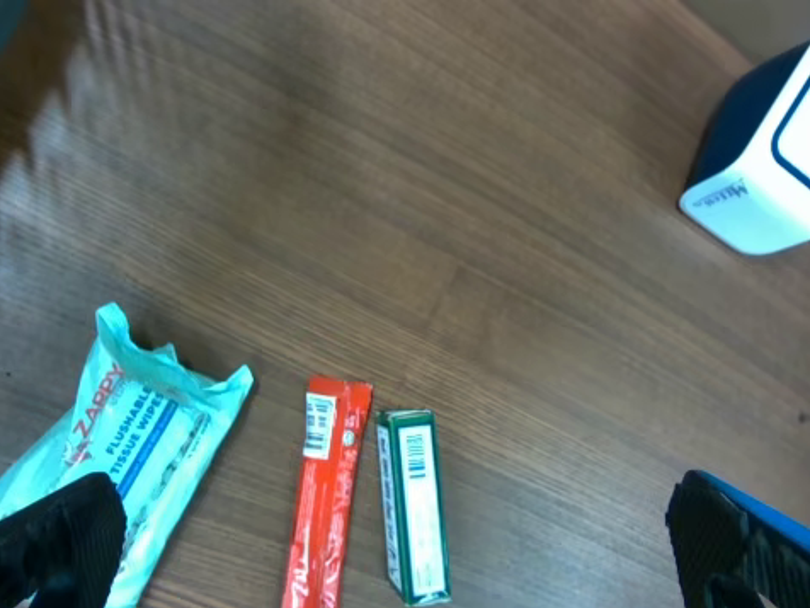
the red stick packet at pixel (x=339, y=401) L/R of the gripper: left
the green box at pixel (x=419, y=567) side-to-side offset from the jaws (mm; positive means left): -10
the green box at pixel (x=419, y=567) offset from fingertips along pointing direction (mm): 118
